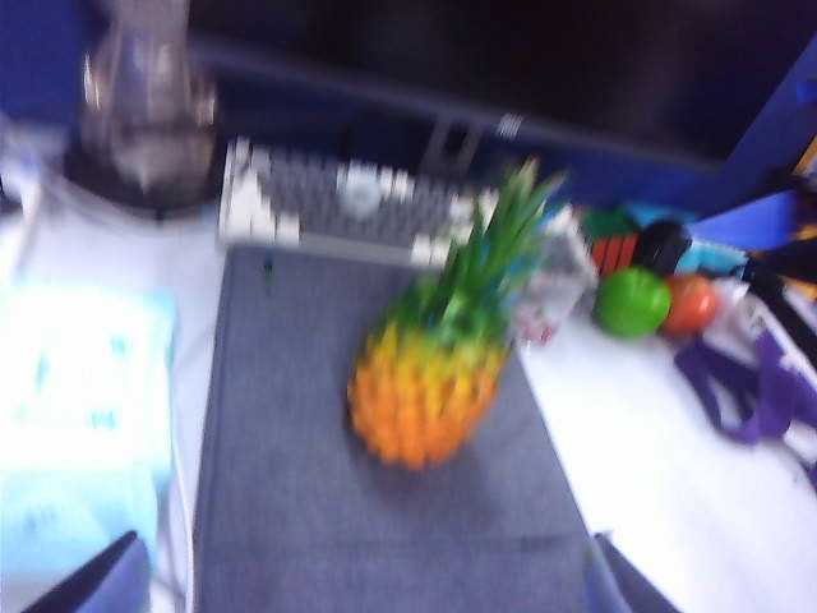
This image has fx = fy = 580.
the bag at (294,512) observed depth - 0.368 metres
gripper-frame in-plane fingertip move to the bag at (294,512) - 0.072 metres left, then 0.212 metres down
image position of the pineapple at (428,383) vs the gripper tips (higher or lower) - higher
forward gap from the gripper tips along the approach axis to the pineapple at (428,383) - 0.237 metres
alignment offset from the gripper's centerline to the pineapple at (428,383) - 0.013 metres right, then 0.143 metres down
